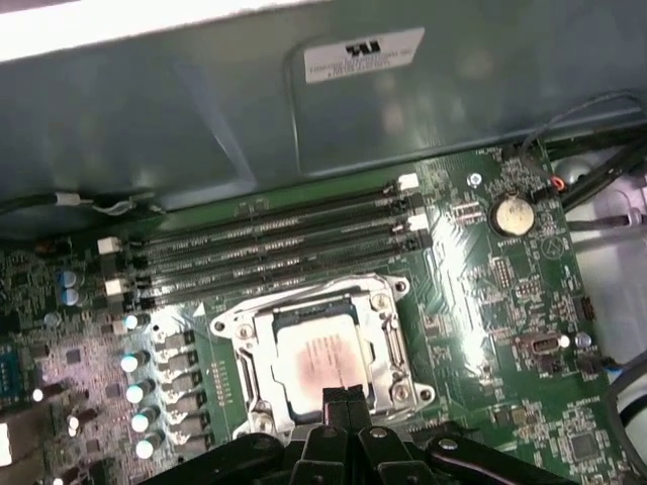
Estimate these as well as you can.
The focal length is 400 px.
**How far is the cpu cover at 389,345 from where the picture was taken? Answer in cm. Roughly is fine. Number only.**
20

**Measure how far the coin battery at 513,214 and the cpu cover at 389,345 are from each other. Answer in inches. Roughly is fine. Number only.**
4

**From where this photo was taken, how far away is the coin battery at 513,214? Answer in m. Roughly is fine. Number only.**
0.21

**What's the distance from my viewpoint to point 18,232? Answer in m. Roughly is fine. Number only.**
0.18

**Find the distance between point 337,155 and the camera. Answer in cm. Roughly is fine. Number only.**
18

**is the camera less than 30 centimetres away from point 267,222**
yes

